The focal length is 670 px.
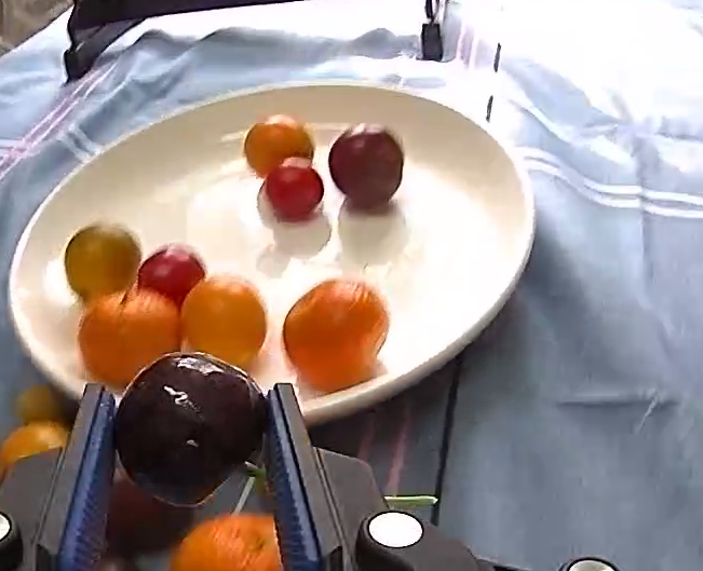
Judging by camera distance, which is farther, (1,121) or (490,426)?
(1,121)

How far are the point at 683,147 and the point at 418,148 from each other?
0.576 ft

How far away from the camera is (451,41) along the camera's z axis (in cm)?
52.8

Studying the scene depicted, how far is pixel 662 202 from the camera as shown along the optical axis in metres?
0.34

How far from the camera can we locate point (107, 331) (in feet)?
0.84

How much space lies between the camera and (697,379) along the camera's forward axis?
9.88 inches

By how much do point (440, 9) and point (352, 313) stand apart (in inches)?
14.62

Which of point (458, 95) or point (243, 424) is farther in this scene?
point (458, 95)

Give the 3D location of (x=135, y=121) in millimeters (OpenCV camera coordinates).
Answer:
(-164, -126, 480)

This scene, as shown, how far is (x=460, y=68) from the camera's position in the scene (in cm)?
48.3

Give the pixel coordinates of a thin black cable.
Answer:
(450, 406)

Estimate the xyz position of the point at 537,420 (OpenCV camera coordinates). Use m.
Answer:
(0.073, 0.051, 0.246)

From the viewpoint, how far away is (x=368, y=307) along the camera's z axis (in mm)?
250

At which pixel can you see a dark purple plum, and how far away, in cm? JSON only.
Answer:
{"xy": [187, 429], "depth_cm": 11.5}

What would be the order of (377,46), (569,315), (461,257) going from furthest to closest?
(377,46) > (461,257) > (569,315)

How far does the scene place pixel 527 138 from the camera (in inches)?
15.29

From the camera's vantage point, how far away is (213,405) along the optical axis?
119 millimetres

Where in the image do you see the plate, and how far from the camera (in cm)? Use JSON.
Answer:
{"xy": [468, 171], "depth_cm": 34.2}

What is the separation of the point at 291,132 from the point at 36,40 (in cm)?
46.7

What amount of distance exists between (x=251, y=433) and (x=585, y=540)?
14.4 centimetres
